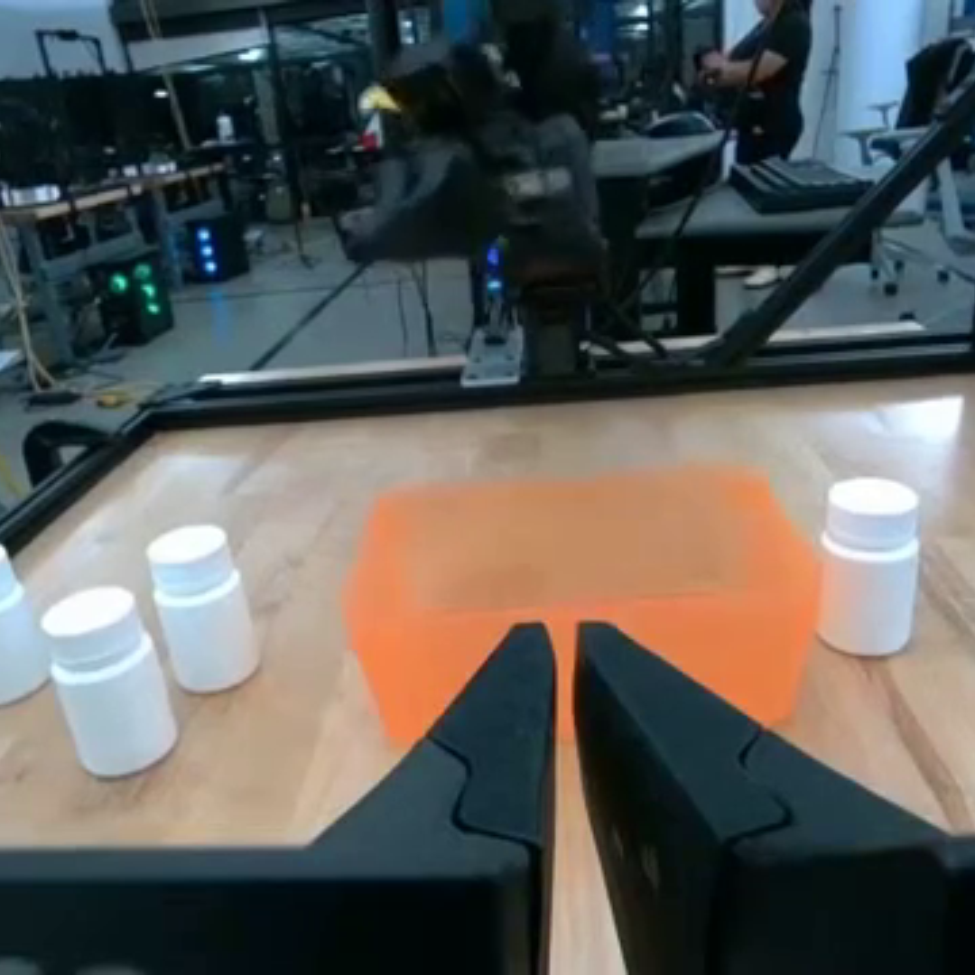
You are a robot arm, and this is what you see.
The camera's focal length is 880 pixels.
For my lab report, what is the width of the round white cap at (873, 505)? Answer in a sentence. The span of the round white cap at (873, 505) from edge to edge is 1.4 in.
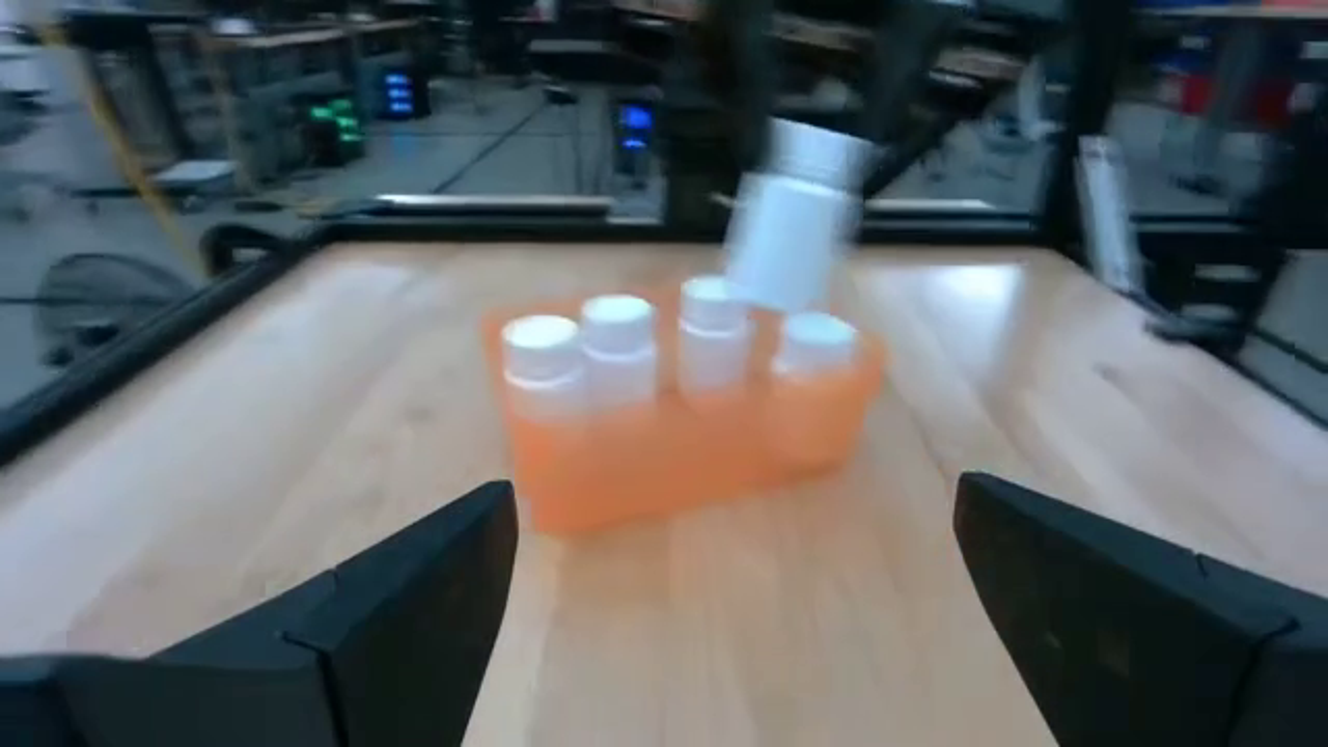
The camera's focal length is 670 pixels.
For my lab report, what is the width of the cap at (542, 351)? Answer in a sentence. The span of the cap at (542, 351) from edge to edge is 1.3 in.
